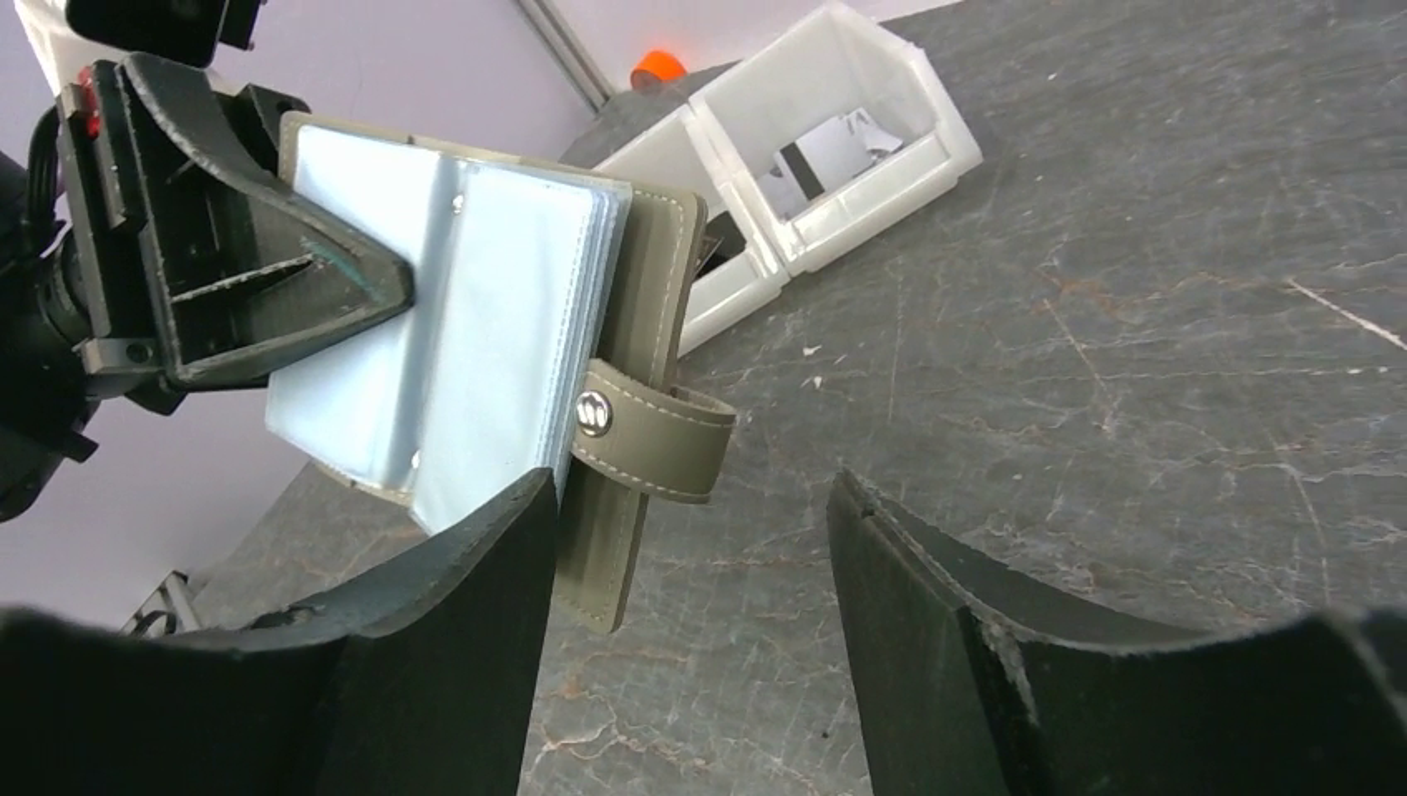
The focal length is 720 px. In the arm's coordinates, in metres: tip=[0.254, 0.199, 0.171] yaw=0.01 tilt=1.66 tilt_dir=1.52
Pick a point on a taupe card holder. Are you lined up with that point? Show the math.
Taupe card holder: pixel (652, 427)
Spot straight below the gripper: (692, 480)
Error right in the picture ≈ -0.003 m
Error up in the picture ≈ 0.008 m
Picture right, in the arm's axes = (cos(yaw), sin(yaw)) = (cos(0.01), sin(0.01)) = (1.000, 0.010)
Picture up, in the arm's axes = (-sin(yaw), cos(yaw)) = (-0.010, 1.000)
Move = error right × picture right + error up × picture up = -0.003 × (1.000, 0.010) + 0.008 × (-0.010, 1.000) = (-0.003, 0.008) m
New position = tip + move = (0.254, 0.199) + (-0.003, 0.008) = (0.251, 0.207) m
Length of the move = √((-0.003)² + 0.008²) = 0.009 m
Lined up (within 0.02 m)? 0.009 < 0.02, so yes
